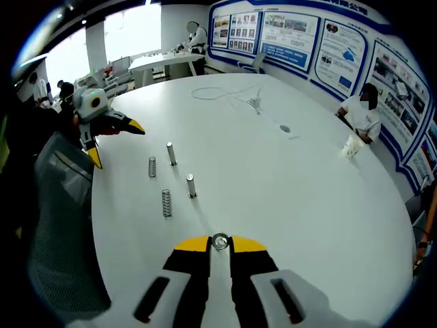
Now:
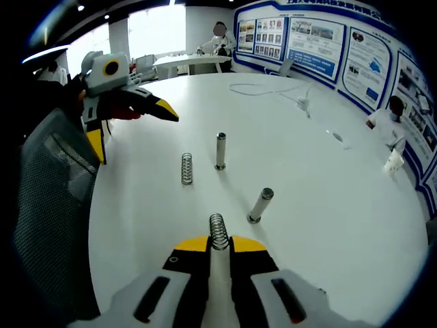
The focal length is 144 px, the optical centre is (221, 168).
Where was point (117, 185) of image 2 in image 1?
[108, 183]
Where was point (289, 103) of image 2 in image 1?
[241, 103]
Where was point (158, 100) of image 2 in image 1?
[130, 120]
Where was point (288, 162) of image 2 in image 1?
[225, 156]
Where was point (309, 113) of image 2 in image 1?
[259, 110]
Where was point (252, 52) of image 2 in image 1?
[226, 47]
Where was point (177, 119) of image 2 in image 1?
[144, 133]
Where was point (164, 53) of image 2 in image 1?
[140, 54]
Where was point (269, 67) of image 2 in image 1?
[242, 61]
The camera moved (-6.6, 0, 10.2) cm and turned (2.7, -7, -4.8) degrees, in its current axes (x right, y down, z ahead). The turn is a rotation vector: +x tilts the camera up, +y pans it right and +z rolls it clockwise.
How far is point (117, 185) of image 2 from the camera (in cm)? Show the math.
Match in image 1: (108, 183)
Lens distortion: too large to triangulate
Depth by eye ≈ 18.7 cm
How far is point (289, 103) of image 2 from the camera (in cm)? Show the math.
Match in image 1: (241, 103)
Lens distortion: too large to triangulate
Depth by eye ≈ 43.3 cm
